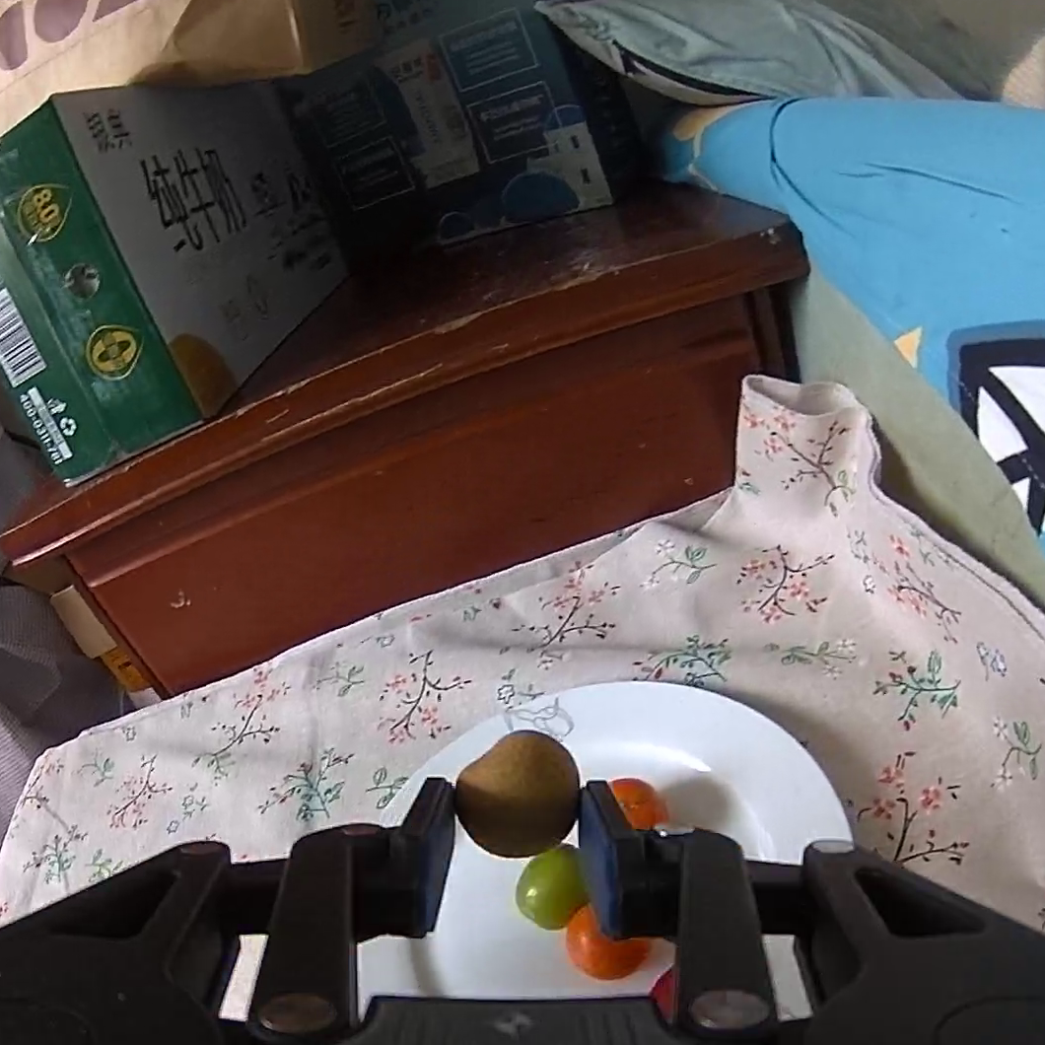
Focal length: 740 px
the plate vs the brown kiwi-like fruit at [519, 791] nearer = brown kiwi-like fruit
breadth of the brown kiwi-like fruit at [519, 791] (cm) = 2.5
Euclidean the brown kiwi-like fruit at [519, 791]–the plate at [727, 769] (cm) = 17.2
